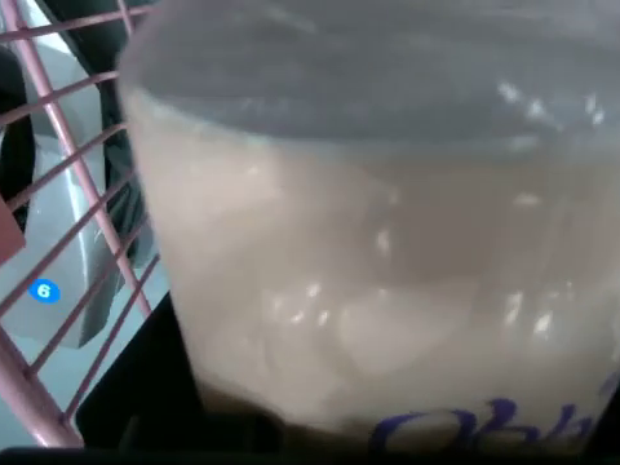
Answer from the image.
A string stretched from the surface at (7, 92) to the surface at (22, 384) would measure fifty-eight centimetres.
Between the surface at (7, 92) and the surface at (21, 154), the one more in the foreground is the surface at (7, 92).
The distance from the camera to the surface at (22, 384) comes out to thirteen centimetres.
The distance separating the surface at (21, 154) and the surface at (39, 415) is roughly sixty-five centimetres.
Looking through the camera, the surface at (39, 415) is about fourteen centimetres away.
